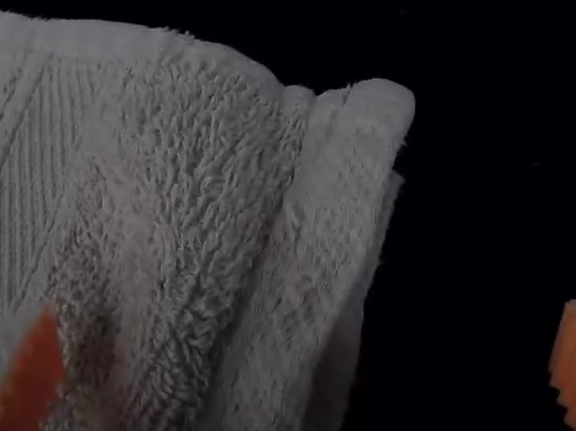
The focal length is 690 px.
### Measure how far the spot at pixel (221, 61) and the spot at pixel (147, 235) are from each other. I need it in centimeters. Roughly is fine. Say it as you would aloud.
Four centimetres

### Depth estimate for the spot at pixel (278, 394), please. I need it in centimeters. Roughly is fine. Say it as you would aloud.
Twelve centimetres

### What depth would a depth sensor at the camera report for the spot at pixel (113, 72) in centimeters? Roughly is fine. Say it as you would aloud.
Fifteen centimetres

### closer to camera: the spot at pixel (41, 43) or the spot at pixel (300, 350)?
The spot at pixel (300, 350)

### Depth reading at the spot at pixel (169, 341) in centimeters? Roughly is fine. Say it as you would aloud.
Thirteen centimetres

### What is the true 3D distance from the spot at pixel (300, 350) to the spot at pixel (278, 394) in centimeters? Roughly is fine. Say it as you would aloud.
One centimetre

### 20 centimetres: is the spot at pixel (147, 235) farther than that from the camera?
No

